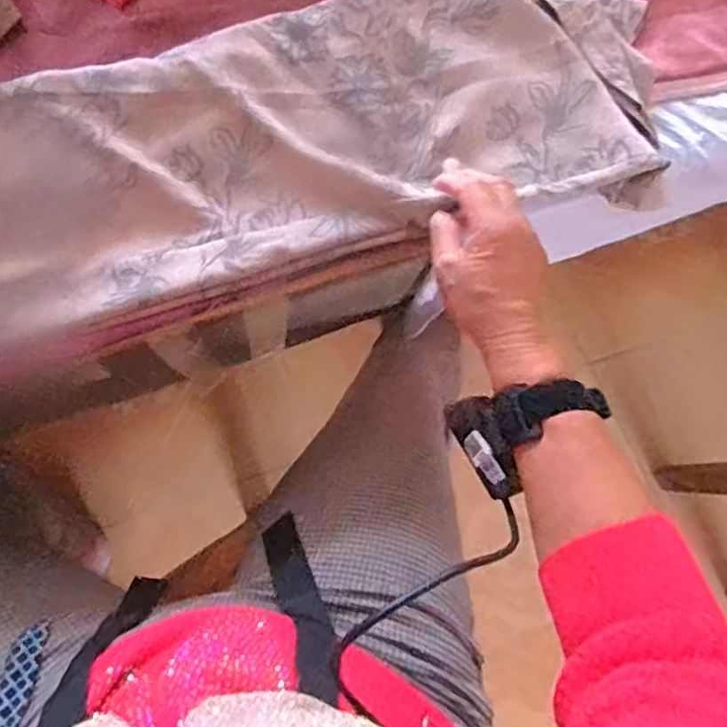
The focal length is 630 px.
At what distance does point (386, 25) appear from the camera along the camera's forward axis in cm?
52.8

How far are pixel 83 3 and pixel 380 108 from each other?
291 mm

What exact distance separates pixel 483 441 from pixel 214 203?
11.05 inches

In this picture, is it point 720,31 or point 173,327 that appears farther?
point 720,31

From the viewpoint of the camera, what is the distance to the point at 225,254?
1.613 ft

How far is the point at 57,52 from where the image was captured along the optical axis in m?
0.492

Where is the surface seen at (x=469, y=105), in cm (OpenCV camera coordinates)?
(9.2, -23.3, 54.9)

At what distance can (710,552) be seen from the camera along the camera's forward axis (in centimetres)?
122.2

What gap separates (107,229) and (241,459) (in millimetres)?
636

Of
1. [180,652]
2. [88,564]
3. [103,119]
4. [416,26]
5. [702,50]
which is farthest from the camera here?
[88,564]

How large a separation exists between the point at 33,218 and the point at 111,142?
0.297 ft

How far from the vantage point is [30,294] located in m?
0.464

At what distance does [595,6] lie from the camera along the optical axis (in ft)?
1.794

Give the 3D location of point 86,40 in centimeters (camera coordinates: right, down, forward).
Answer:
(-25.2, -29.5, 49.9)

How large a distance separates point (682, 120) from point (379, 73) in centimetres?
27.2

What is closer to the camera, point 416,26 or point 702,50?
point 416,26

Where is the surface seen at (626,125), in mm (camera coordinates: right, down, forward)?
(216, -205, 539)

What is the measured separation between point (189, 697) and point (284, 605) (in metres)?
0.142

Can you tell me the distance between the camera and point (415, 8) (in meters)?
0.532

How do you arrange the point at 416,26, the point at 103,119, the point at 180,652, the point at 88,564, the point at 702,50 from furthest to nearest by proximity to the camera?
1. the point at 88,564
2. the point at 702,50
3. the point at 416,26
4. the point at 103,119
5. the point at 180,652

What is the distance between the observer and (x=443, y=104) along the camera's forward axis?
0.547 metres

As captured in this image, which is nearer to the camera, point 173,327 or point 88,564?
point 173,327

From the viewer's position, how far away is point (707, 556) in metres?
1.223
